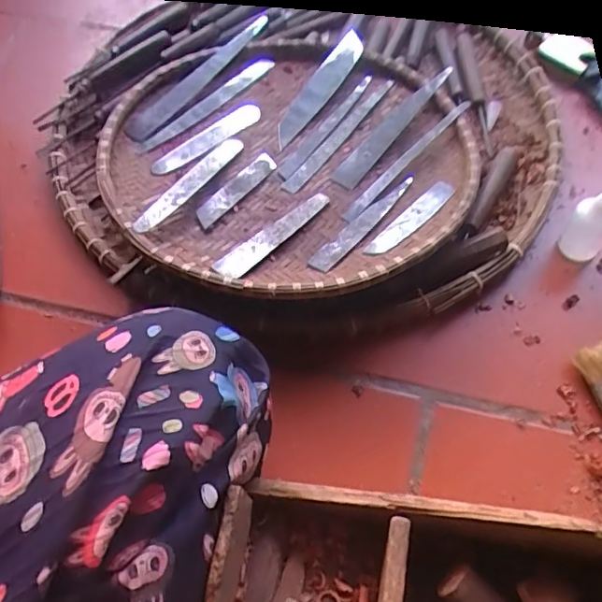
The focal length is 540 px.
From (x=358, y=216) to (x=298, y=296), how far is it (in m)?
0.109

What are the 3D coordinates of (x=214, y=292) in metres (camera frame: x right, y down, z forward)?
(-0.067, -0.007, 0.422)

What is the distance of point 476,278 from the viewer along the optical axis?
1.521ft

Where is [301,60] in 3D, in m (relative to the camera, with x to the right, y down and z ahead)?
(0.001, -0.260, 0.586)

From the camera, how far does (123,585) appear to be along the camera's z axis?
0.876ft

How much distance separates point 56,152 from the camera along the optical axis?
53.9cm

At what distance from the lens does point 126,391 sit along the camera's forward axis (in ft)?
0.959

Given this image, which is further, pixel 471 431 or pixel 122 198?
pixel 122 198

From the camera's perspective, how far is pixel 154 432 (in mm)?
285

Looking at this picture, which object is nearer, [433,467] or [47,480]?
[47,480]

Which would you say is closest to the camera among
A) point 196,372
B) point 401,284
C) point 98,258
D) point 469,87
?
point 196,372

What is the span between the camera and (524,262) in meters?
0.496

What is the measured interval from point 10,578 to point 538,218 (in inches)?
18.57

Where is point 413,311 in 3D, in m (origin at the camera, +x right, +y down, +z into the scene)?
(0.095, 0.009, 0.458)

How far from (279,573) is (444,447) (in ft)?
0.514

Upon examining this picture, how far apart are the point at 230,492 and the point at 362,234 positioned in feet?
0.818

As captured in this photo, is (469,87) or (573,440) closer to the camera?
(573,440)

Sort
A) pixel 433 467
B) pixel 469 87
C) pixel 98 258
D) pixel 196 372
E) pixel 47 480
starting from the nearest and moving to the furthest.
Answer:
1. pixel 47 480
2. pixel 196 372
3. pixel 433 467
4. pixel 98 258
5. pixel 469 87

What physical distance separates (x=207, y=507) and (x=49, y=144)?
0.421 metres

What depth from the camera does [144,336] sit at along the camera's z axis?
0.322 meters

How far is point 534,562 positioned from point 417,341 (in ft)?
0.602

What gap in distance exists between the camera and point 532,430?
42.0 centimetres

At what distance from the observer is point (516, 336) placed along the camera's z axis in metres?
0.457
